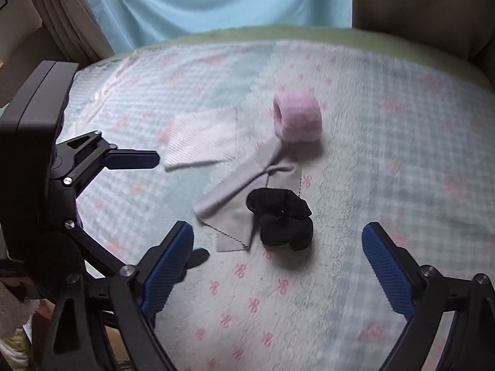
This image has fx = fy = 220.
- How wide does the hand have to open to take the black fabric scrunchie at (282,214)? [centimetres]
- 5.2 centimetres
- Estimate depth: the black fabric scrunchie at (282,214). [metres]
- 0.197 metres
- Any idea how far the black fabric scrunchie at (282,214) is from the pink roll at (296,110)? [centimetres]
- 11.9 centimetres
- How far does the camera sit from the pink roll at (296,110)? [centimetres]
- 24.6 centimetres
